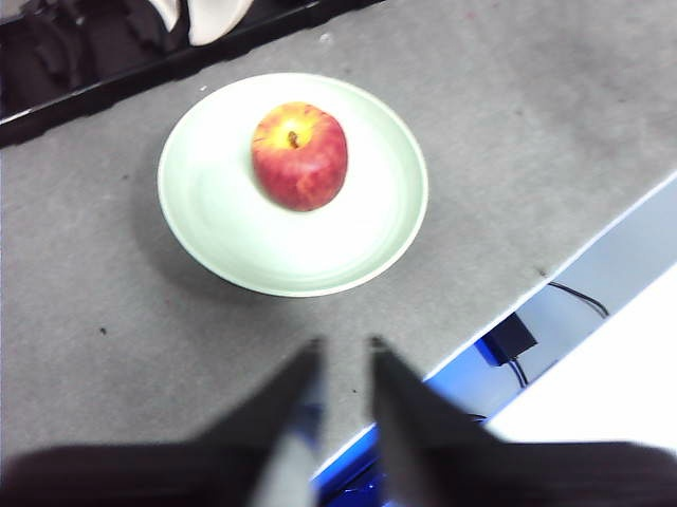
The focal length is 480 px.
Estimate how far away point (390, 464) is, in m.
0.098
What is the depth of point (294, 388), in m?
0.098
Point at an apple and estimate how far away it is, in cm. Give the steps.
Location: (299, 147)
Edges: (299, 101), (299, 210)
Span in the image = 210 - 101 = 109 px
Real span ≈ 7.8 cm
Depth = focal length · real span / span in the image = 480 · 7.8 / 109 = 34.3 cm
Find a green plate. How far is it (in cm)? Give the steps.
Location: (269, 248)
Edges: (159, 185), (426, 185)
Span in the image = 426 - 159 = 267 px
Real span ≈ 19.6 cm
Depth = focal length · real span / span in the image = 480 · 19.6 / 267 = 35.2 cm
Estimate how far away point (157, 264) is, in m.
0.345
